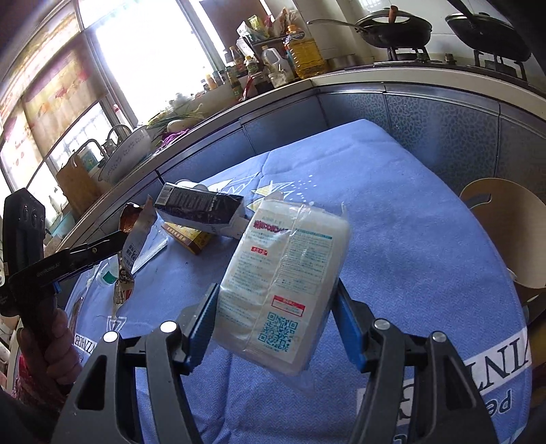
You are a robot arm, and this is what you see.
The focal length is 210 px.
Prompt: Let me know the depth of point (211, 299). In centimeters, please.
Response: around 10.2 cm

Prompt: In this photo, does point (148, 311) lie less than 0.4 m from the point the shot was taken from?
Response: yes

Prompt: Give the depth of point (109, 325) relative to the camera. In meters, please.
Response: around 0.269 m

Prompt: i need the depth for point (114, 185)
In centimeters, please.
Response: around 72.2 cm

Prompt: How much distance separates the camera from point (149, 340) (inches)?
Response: around 2.5 in

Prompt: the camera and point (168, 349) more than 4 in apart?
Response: no

